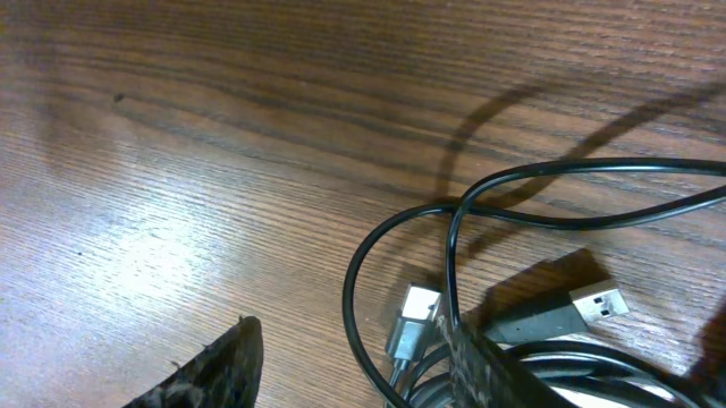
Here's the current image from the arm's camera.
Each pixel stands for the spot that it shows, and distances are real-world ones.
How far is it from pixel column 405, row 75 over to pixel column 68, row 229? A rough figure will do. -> ~187 mm
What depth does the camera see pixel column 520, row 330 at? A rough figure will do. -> ~123 mm
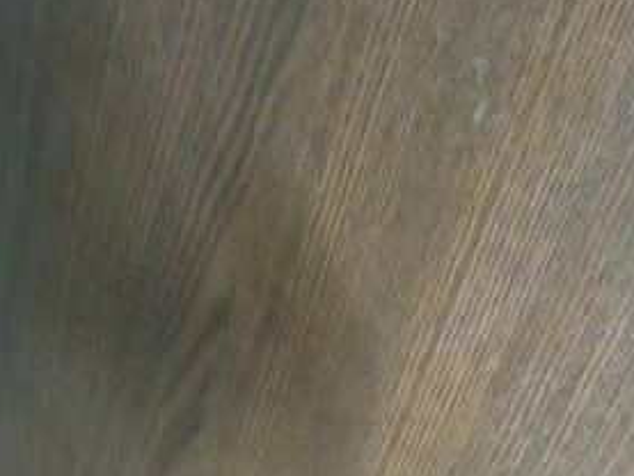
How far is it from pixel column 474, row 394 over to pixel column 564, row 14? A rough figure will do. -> ~127 mm
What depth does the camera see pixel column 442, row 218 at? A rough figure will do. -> ~242 mm
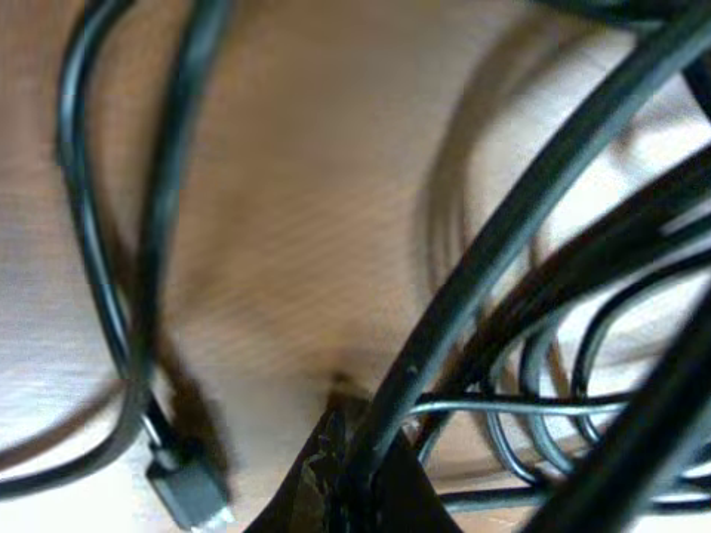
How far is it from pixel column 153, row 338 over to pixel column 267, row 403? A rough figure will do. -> ~25 mm
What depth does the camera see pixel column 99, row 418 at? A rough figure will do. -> ~88 mm
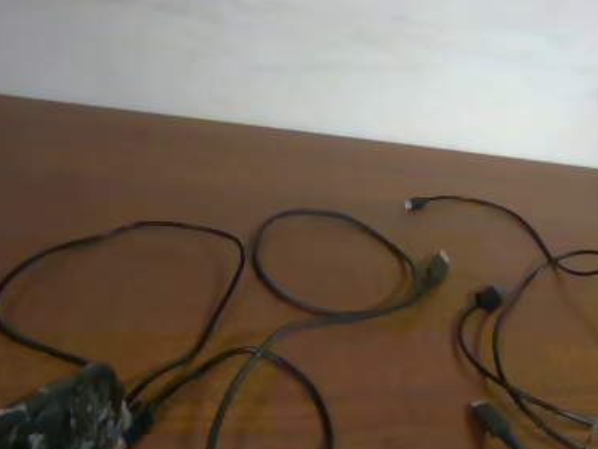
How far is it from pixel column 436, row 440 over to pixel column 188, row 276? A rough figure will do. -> ~200 mm
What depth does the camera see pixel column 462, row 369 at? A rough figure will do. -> ~330 mm
